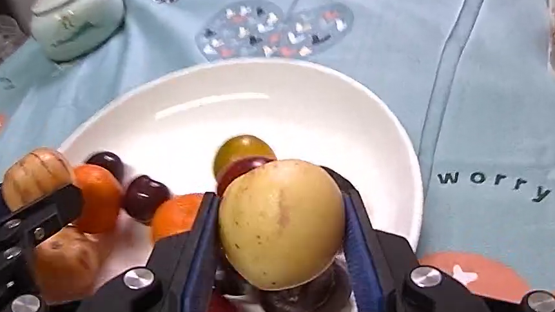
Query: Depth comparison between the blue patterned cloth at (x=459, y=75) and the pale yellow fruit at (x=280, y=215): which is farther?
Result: the blue patterned cloth
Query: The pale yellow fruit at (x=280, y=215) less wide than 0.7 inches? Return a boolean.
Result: false
